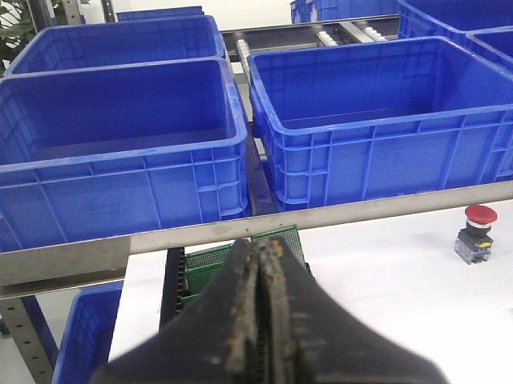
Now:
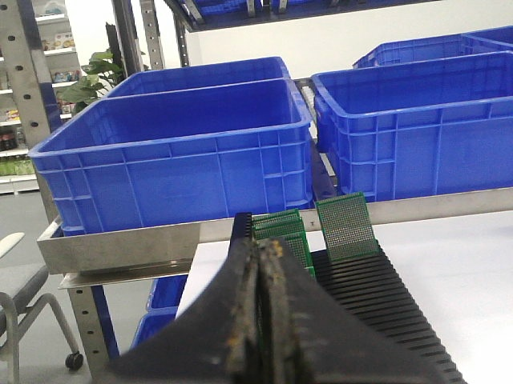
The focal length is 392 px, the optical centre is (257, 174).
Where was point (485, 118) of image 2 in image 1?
[414, 132]
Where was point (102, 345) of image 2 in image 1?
[34, 335]
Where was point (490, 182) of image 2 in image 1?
[414, 186]
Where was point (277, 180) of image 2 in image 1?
[212, 193]
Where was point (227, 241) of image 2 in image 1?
[162, 250]
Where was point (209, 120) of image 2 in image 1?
[135, 100]
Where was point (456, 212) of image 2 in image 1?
[381, 214]
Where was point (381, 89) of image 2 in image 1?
[317, 72]
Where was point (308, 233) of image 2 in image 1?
hidden
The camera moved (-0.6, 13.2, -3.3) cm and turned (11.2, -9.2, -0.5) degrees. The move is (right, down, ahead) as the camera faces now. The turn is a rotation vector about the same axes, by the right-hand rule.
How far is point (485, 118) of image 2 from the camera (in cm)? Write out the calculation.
Same point in image 1: (414, 132)
Lens distortion: small
Corrected for the turn = (414, 132) rotated by (-11.2, 9.2, 0.5) degrees = (493, 211)
Shift in y = 211 - 118 = 93 px
Pixels from centre = 211 - 174 = 37 px
Depth = (focal length * move down - pixels from centre * move ahead) / shift = (392 * 13.2 - 37 * (-3.3)) / 93 = (5174.4 - (-122.1)) / 93 = 5296.5 / 93 = 57.0 cm
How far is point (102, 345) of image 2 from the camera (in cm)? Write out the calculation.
Same point in image 1: (34, 335)
Lens distortion: small
Corrected for the turn = (34, 335) rotated by (-11.2, 9.2, 0.5) degrees = (92, 414)
Shift in y = 414 - 345 = 69 px
Pixels from centre = 414 - 174 = 240 px
Depth = (focal length * move down - pixels from centre * move ahead) / shift = (392 * 13.2 - 240 * (-3.3)) / 69 = (5174.4 - (-792)) / 69 = 5966.4 / 69 = 86.5 cm
